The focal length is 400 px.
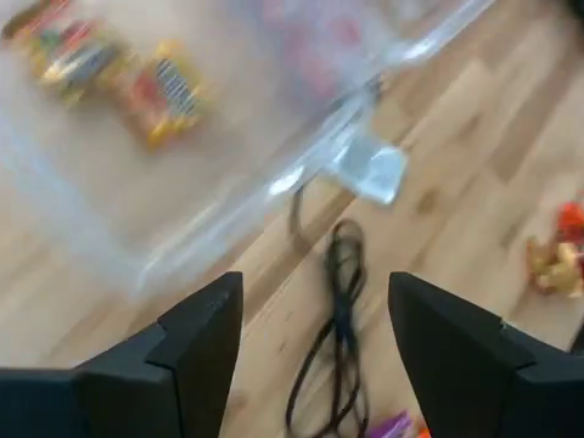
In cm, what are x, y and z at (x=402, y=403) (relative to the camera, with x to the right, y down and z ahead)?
(10.5, 17.7, 37.6)

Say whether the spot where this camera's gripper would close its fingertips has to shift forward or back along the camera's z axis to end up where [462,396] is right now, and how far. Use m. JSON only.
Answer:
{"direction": "back", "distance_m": 0.037}

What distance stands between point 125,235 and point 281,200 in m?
0.137

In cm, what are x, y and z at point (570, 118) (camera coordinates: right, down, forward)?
(37.3, -13.5, 53.0)

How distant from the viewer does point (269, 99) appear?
0.377m

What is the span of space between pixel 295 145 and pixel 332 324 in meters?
0.171

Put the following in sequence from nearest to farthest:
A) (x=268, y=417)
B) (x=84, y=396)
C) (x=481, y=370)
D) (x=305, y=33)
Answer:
(x=84, y=396), (x=481, y=370), (x=268, y=417), (x=305, y=33)

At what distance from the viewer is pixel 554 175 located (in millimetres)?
501

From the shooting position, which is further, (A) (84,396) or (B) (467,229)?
(B) (467,229)

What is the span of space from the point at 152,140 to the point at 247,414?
24.3 cm

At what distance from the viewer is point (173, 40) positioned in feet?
1.156

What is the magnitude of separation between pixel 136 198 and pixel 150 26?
6.18 inches

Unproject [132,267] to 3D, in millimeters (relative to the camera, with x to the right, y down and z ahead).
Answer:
(-127, 38, 311)

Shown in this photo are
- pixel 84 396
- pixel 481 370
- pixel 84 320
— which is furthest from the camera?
pixel 84 320

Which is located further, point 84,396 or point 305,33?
point 305,33

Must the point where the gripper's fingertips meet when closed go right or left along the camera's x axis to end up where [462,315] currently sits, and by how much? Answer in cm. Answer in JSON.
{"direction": "right", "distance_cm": 2.5}

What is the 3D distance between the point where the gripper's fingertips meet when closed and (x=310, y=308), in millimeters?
256

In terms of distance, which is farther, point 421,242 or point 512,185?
point 512,185

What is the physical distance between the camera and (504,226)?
458 millimetres

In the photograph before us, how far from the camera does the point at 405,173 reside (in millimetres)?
420

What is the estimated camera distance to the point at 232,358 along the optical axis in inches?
3.69

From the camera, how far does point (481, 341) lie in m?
0.068

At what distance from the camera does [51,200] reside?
298 millimetres

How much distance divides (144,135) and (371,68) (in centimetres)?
24.9

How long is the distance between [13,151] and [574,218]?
23.90 inches

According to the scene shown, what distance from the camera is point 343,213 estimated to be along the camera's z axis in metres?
0.386

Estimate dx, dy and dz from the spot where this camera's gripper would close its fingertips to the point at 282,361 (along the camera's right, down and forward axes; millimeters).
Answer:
(-17, 105, 232)
